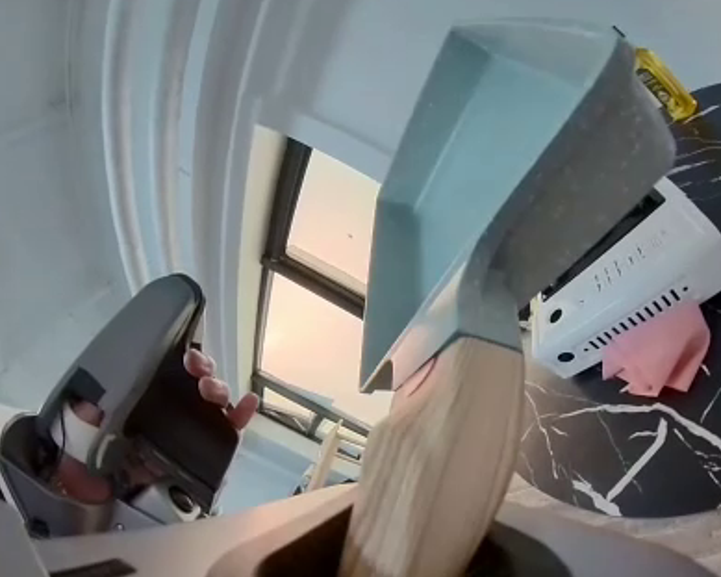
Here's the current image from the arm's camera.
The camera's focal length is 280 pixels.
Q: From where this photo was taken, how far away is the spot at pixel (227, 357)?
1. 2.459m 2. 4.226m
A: 1
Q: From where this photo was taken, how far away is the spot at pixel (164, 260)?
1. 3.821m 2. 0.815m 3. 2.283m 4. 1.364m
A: 4
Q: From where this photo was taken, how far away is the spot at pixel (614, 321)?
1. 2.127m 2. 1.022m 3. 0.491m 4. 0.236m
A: 4
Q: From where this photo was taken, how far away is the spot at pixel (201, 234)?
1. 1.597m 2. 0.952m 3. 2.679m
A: 1
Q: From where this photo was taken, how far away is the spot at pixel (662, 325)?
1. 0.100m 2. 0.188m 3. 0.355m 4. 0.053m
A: 2
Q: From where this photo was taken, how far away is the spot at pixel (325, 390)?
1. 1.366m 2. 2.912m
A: 2
